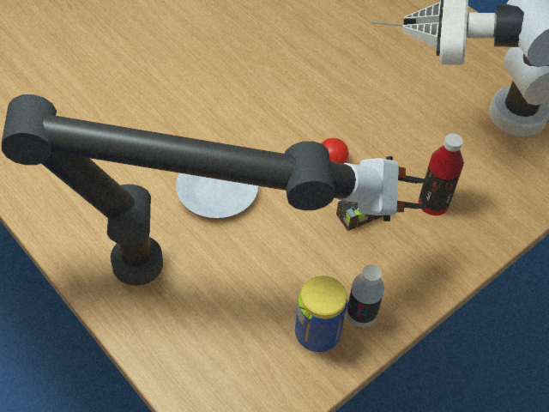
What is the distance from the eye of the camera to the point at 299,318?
126.0cm

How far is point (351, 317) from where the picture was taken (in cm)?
133.3

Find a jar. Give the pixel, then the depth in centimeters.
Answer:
[321,313], 121.4 centimeters

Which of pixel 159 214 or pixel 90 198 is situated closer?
pixel 90 198

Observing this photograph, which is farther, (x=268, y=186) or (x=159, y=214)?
(x=159, y=214)

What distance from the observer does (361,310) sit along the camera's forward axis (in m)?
1.30

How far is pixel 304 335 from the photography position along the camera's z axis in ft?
4.19

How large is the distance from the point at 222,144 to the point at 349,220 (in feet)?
1.31

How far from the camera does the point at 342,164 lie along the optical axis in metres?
1.16

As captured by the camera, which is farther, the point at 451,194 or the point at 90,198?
the point at 451,194

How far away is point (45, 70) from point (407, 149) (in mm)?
773

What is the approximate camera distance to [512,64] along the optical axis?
5.088ft

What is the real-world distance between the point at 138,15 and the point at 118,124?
33.6 cm

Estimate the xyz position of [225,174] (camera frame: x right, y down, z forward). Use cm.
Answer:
(-6.8, -4.3, 110.4)

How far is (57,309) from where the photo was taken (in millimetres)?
2142

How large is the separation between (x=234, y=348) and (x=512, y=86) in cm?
76.5

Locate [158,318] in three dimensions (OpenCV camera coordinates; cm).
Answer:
(-19.4, 18.8, 133.6)

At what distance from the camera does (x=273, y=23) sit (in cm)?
180.4
